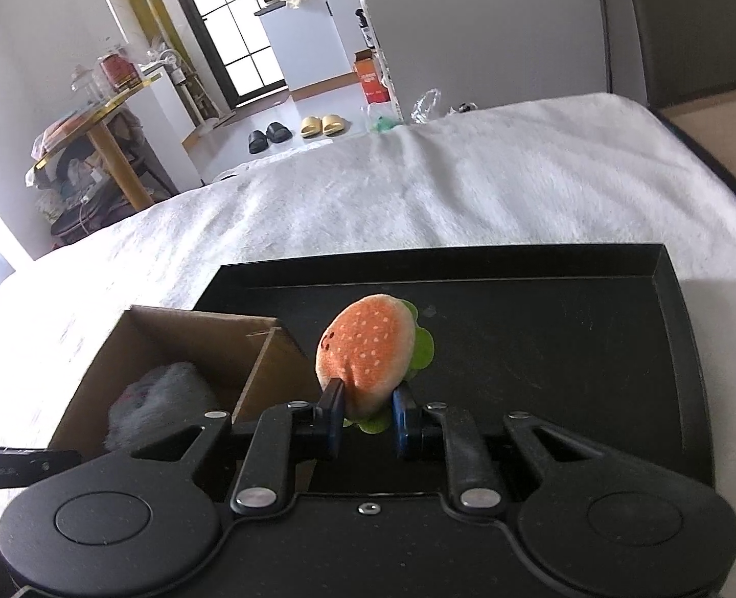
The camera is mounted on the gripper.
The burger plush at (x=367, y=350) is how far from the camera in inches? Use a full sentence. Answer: From the lens, the burger plush at (x=367, y=350) is about 5 in away.
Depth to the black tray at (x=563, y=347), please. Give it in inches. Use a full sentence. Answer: The black tray at (x=563, y=347) has a depth from the camera of 9 in.
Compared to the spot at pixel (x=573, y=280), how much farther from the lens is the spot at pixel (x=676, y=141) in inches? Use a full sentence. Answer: The depth of the spot at pixel (x=676, y=141) minus the depth of the spot at pixel (x=573, y=280) comes out to 2 in.
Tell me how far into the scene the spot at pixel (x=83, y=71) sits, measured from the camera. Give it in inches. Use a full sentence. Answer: Relative to the camera, the spot at pixel (x=83, y=71) sits at a depth of 31 in.
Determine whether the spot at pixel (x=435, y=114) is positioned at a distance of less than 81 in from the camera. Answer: Yes
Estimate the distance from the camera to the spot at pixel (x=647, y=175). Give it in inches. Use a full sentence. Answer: Seen from the camera, the spot at pixel (x=647, y=175) lies at a depth of 11 in.
